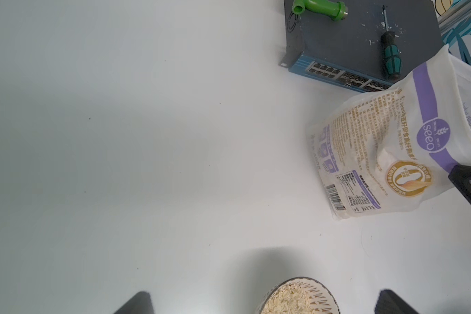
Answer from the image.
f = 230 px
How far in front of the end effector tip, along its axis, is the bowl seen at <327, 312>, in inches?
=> 4.5 in
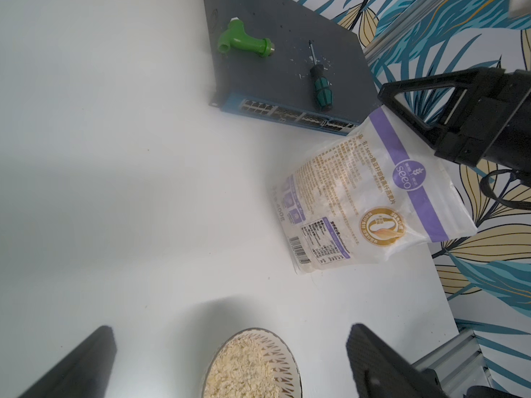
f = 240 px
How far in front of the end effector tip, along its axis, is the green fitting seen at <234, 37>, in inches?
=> 15.1 in
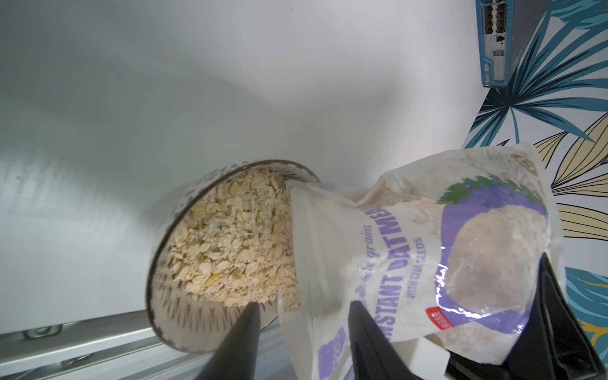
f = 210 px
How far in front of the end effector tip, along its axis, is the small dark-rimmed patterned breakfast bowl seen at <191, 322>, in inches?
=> 0.6 in
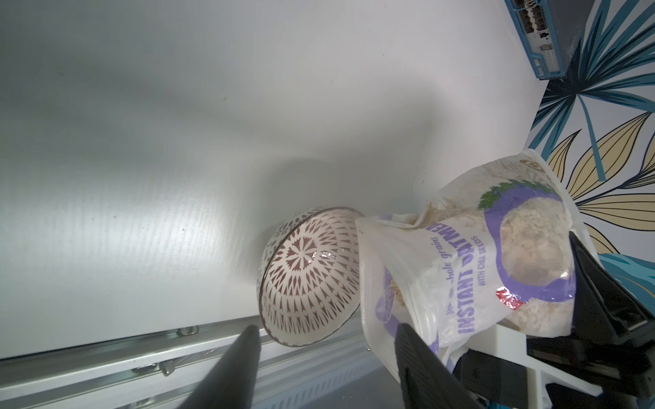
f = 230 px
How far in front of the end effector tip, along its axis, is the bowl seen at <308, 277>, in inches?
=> 4.4 in
